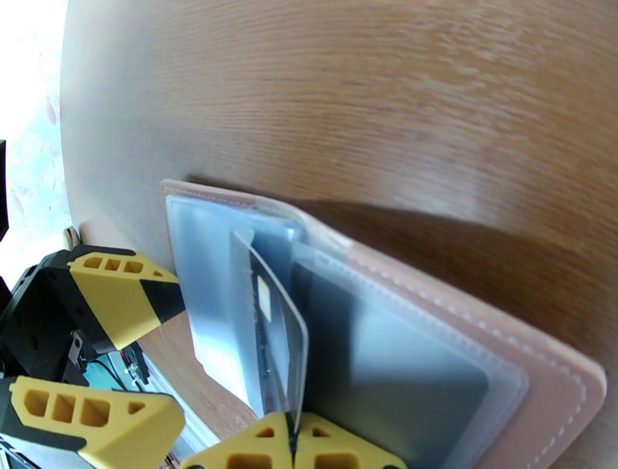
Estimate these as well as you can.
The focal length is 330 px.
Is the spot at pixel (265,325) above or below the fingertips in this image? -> above
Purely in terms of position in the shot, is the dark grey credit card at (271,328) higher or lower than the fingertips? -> higher
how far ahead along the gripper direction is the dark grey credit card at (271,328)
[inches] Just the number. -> 0.4
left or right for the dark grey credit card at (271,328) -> left
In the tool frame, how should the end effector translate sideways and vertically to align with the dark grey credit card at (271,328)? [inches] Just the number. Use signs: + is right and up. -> (-0.4, 1.1)
